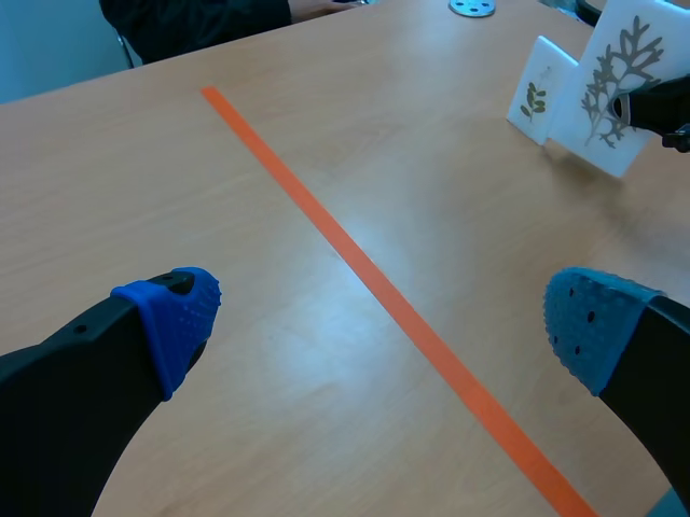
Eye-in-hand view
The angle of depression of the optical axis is 56°.
